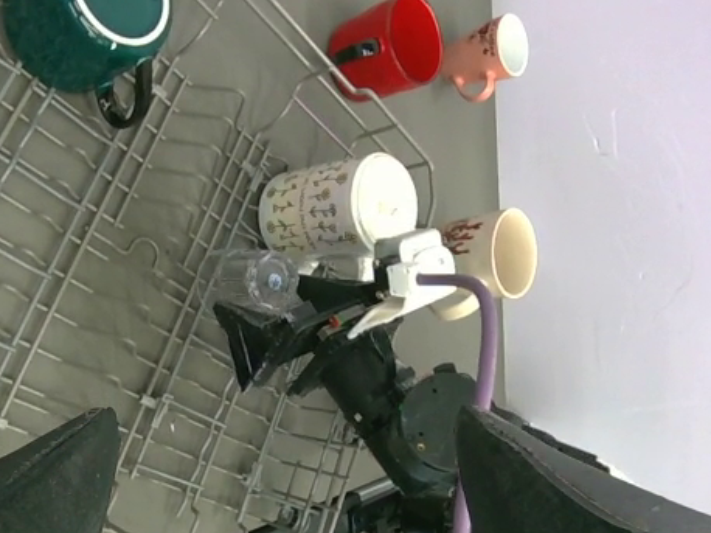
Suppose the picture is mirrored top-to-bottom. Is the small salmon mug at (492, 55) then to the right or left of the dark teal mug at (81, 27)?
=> right
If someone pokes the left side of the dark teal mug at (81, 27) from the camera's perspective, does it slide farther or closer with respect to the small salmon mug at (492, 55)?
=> closer
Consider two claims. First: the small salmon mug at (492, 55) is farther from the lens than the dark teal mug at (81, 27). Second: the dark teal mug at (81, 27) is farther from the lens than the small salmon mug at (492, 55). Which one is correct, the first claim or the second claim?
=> the first claim
